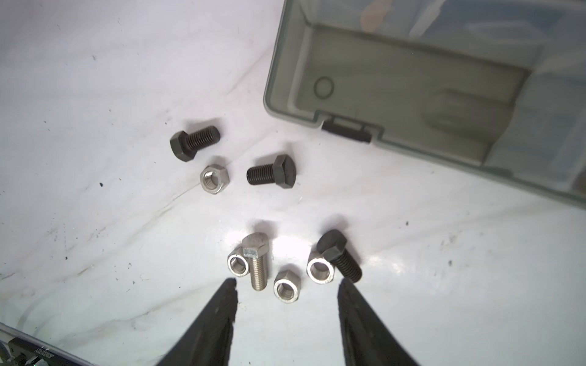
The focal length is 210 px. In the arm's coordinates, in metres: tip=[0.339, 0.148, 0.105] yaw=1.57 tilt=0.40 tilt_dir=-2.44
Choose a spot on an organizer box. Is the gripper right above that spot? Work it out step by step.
Organizer box: pixel (279, 95)
Going straight down, the gripper lands at: (315, 220)
Offset right in the picture ≈ -0.023 m
Offset up in the picture ≈ 0.094 m
Picture right, in the arm's axes = (cos(yaw), sin(yaw)) = (cos(1.57), sin(1.57)) = (0.001, 1.000)
Picture up, in the arm's axes = (-sin(yaw), cos(yaw)) = (-1.000, 0.001)
Move = offset right * picture right + offset up * picture up = -0.023 * (0.001, 1.000) + 0.094 * (-1.000, 0.001) = (-0.094, -0.023) m
Target = tip + move = (0.339, 0.148) + (-0.094, -0.023) = (0.245, 0.125) m
Length of the move = sqrt((-0.094)^2 + (-0.023)^2) = 0.097 m
Lined up (within 0.02 m)? 0.097 >= 0.02, so no
